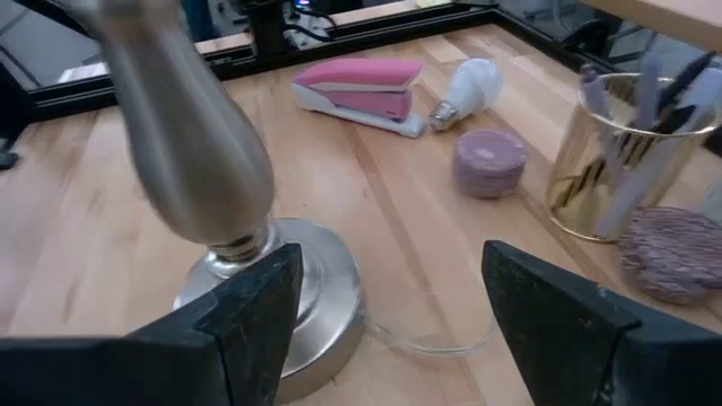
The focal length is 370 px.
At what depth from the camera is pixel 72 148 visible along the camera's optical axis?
45.1 centimetres

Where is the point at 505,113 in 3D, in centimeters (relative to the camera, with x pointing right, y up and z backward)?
(16.8, 9.8, -41.8)

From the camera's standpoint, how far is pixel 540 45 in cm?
51.2

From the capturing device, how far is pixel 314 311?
9.09 inches

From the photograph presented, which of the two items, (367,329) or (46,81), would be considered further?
(46,81)

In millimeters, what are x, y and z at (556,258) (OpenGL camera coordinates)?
(150, -46, -276)

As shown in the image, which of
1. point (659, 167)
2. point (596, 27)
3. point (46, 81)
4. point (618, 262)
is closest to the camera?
point (659, 167)

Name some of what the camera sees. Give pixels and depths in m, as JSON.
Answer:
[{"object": "silver metal stand", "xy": [214, 193], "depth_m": 0.156}, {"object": "purple cap", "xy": [489, 158], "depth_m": 0.307}, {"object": "lightbulb", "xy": [468, 84], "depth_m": 0.383}]

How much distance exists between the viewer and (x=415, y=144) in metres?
0.391

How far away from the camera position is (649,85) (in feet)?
0.742

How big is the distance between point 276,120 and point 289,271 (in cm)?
38.9

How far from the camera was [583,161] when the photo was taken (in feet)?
0.875

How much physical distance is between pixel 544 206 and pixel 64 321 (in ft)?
1.301

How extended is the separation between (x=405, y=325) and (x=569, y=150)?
179mm

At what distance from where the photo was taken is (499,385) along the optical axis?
0.218 metres

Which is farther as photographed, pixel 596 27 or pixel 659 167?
pixel 596 27

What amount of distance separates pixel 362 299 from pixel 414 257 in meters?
0.054

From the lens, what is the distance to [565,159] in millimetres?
282
